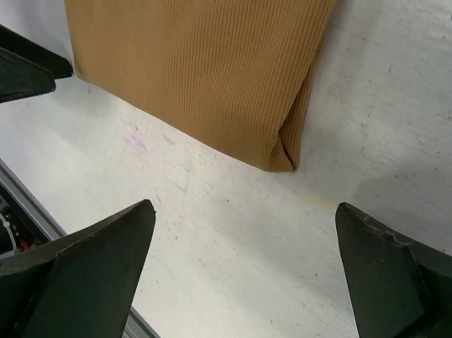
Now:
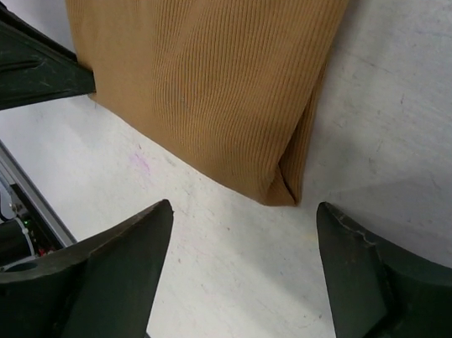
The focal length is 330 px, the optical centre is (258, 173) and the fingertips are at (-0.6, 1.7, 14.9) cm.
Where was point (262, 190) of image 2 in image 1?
[264, 156]
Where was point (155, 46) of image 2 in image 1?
[164, 23]
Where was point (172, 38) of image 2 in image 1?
[182, 15]
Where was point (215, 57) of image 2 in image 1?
[223, 31]
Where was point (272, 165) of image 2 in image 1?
[274, 132]
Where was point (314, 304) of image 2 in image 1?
[311, 263]
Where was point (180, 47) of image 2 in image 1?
[189, 23]
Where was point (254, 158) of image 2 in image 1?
[258, 125]
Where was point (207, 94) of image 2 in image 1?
[214, 66]
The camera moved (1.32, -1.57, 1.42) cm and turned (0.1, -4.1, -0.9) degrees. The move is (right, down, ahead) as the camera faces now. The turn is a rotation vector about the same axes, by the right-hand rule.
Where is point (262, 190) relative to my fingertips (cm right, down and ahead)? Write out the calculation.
Same point in image 1: (264, 156)
Lens distortion: small
Corrected for the turn = (264, 156) rotated by (-0.1, 4.1, 0.9) degrees = (288, 157)
Shift in y = 157 − 190 = -33 px
Pixels from centre = 157 − 173 = -16 px
Depth = (focal length × move down − pixels from centre × move ahead) ÷ shift = (330 × (-1.57) − (-16) × 1.42) ÷ (-33) = (-518.1 − (-22.72)) ÷ (-33) = -495.38 ÷ (-33) = 15.0 cm
Right of the camera = (x − centre x) × depth ÷ focal length = (262 − 258) × 15.0 ÷ 330 = 0.2 cm
Down from the camera = (y − centre y) × depth ÷ focal length = (190 − 173) × 15.0 ÷ 330 = 0.8 cm
Offset = (right, down, depth) − fingertips = (0.2, 0.8, 15.0) − (-0.6, 1.7, 14.9) = (0.8, -0.9, 0.1) cm
Between the fingers? maybe
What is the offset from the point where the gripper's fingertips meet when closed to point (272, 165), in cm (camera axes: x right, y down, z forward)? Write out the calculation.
Same point in image 1: (274, 132)
Lens distortion: small
Corrected for the turn = (274, 132) rotated by (-0.1, 4.1, 0.9) degrees = (298, 133)
Shift in y = 133 − 165 = -32 px
Pixels from centre = 133 − 173 = -40 px
Depth = (focal length × move down − pixels from centre × move ahead) ÷ shift = (330 × (-1.57) − (-40) × 1.42) ÷ (-32) = (-518.1 − (-56.8)) ÷ (-32) = -461.3 ÷ (-32) = 14.4 cm
Right of the camera = (x − centre x) × depth ÷ focal length = (272 − 258) × 14.4 ÷ 330 = 0.6 cm
Down from the camera = (y − centre y) × depth ÷ focal length = (165 − 173) × 14.4 ÷ 330 = -0.3 cm
Offset = (right, down, depth) − fingertips = (0.6, -0.3, 14.4) − (-0.6, 1.7, 14.9) = (1.2, -2.0, -0.5) cm
Between the fingers? maybe
